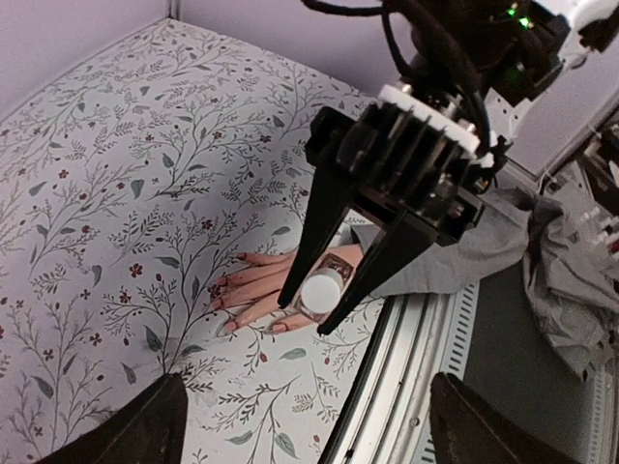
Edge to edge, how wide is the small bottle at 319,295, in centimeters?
1.8

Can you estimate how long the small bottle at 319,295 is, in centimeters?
3.4

